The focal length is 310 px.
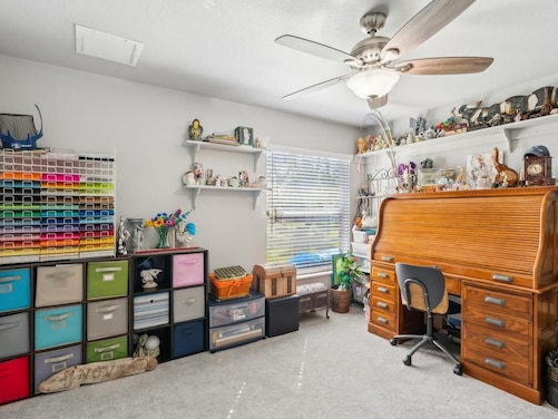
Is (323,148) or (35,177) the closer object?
(35,177)

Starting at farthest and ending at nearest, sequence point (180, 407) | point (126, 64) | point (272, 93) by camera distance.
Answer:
point (272, 93), point (126, 64), point (180, 407)

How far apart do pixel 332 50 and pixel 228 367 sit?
2.46m

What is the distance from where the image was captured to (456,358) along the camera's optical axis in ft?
8.91

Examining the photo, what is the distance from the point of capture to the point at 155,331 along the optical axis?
2769mm

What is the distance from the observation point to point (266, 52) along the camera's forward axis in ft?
7.52

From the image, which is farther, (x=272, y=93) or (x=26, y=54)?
(x=272, y=93)

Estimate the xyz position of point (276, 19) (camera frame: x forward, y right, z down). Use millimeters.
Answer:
(1875, -15, -1160)

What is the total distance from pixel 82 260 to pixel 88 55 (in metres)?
1.56

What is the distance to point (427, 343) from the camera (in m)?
3.02

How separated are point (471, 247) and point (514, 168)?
3.44 feet

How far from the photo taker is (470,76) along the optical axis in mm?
2764

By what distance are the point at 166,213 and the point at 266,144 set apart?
1376mm

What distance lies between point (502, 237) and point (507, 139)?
111cm

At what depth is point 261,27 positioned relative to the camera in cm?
196

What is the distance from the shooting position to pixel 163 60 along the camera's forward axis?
2.42 metres

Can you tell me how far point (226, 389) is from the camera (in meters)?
2.26

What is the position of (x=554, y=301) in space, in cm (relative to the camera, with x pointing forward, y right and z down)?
(235, 206, 69)

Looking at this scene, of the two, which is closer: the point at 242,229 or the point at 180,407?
the point at 180,407

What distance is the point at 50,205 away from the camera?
2.29 meters

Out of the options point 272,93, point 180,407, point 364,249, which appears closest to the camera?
point 180,407

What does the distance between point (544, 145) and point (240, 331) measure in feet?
10.8

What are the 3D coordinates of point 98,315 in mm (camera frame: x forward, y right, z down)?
(2411, -1414, 831)
